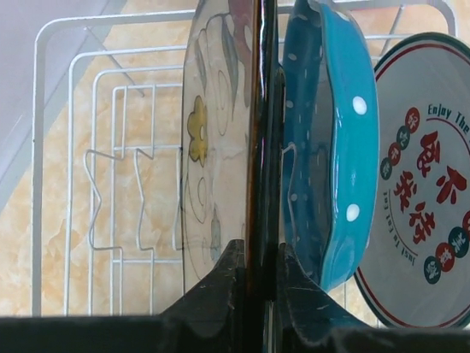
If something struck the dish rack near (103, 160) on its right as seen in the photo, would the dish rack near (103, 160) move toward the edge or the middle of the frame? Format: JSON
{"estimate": "the edge"}
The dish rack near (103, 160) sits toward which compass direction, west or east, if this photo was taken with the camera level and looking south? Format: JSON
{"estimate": "east"}
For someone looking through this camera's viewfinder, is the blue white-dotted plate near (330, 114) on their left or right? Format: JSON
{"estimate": "right"}
